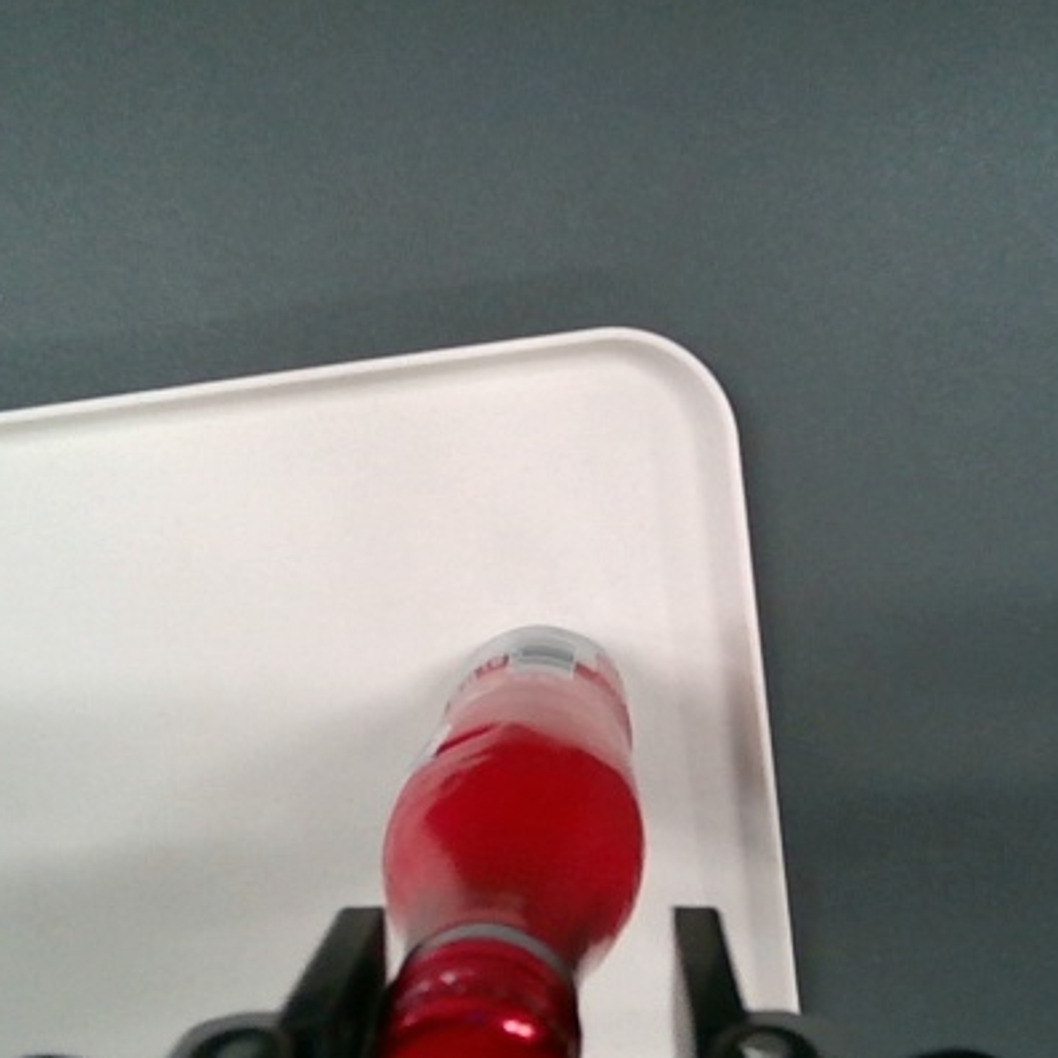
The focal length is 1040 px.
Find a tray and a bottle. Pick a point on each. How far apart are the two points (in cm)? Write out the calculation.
Tray: pixel (81, 678), depth ~ 29.0 cm
Bottle: pixel (518, 834), depth ~ 16.2 cm
Difference in the image plane ~ 13.2 cm
Depth difference = 29.0 - 16.2 = 12.8 cm
Distance = sqrt(difference in the image plane**2 + depth difference**2) = sqrt(13.2**2 + 12.8**2) = 18.4 cm
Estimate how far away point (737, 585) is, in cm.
29.2
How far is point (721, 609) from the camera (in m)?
0.292
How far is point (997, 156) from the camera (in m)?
0.279
